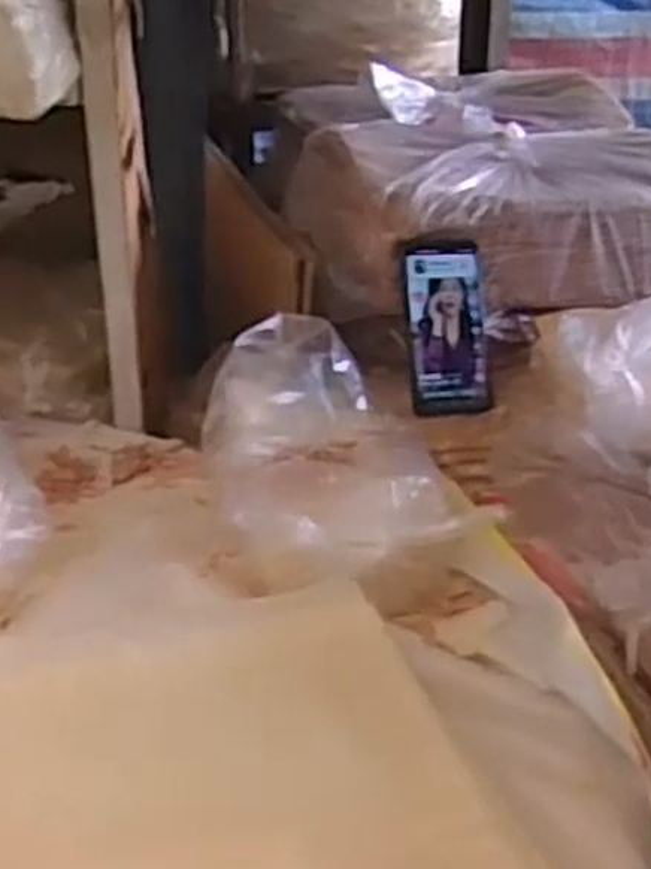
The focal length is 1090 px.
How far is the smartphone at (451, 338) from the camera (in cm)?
98.6
